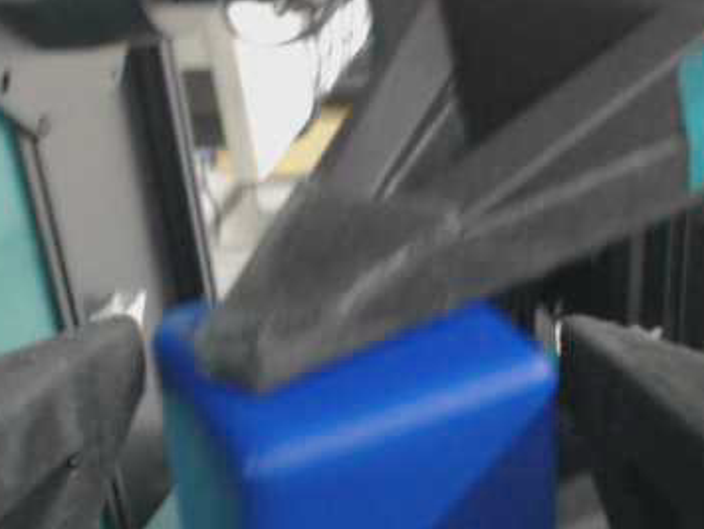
how far away is the block located at (365, 498) from the camera in this shot
Report lengths in cm. If something is missing from the image, reply "unknown".
=> 14 cm.
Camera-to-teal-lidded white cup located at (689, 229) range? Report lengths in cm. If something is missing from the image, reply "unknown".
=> unknown
